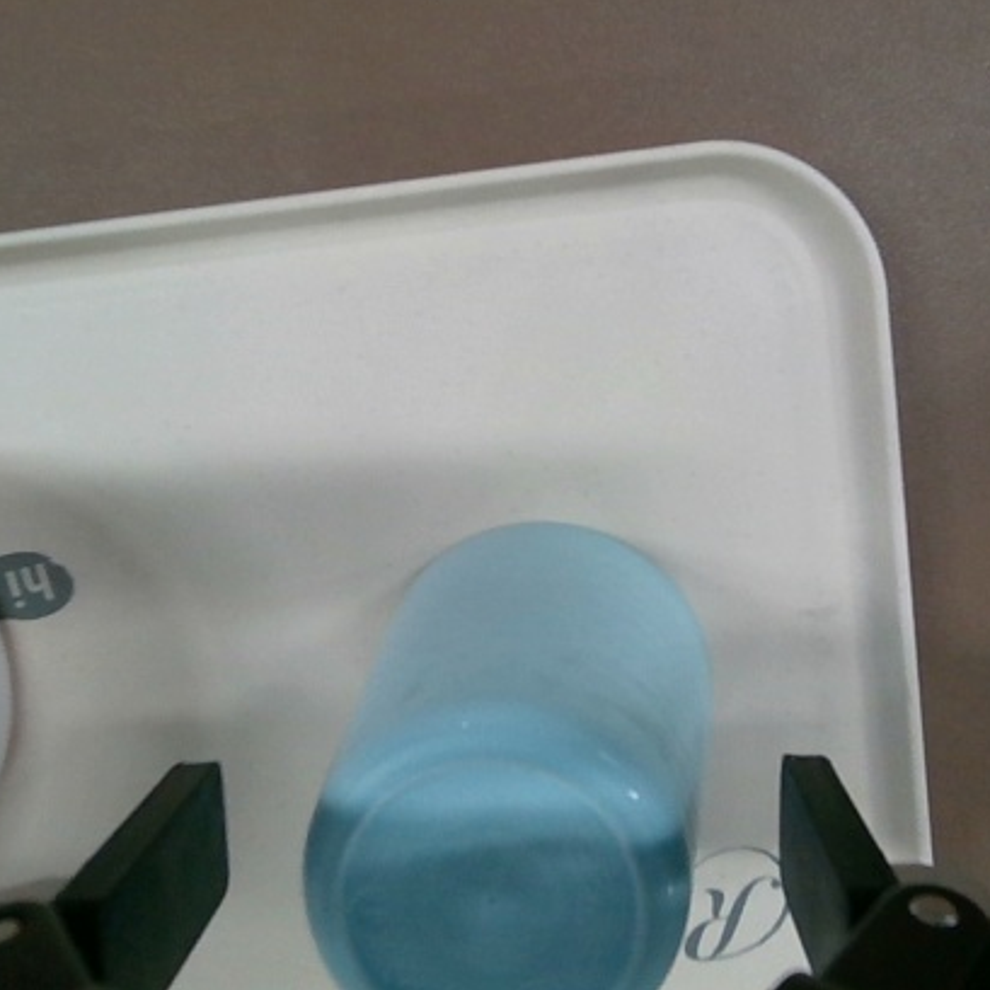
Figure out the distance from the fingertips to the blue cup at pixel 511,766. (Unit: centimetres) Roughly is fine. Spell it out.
Four centimetres.
